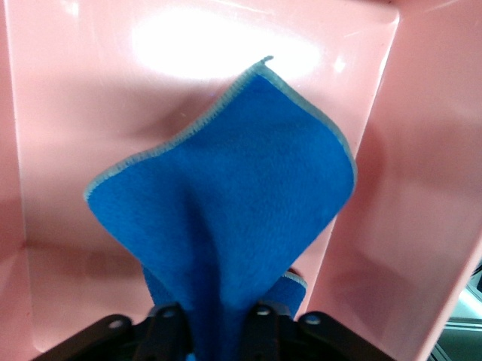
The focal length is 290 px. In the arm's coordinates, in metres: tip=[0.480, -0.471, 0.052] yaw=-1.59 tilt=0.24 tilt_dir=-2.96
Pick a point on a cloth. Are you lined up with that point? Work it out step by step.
Cloth: pixel (227, 195)
Where the gripper would land: (223, 237)
Offset right in the picture ≈ 0.004 m
Offset up in the picture ≈ 0.058 m
Picture right, in the arm's axes = (cos(yaw), sin(yaw)) = (cos(-1.59), sin(-1.59)) = (-0.019, -1.000)
Picture up, in the arm's axes = (-sin(yaw), cos(yaw)) = (1.000, -0.019)
Move = offset right × picture right + offset up × picture up = 0.004 × (-0.019, -1.000) + 0.058 × (1.000, -0.019) = (0.058, -0.005) m
Goal = tip + move = (0.480, -0.471) + (0.058, -0.005) = (0.538, -0.476) m
Distance to move = √(0.058² + (-0.005)²) = 0.058 m
Lined up (within 0.02 m)? 0.058 ≥ 0.02, so no
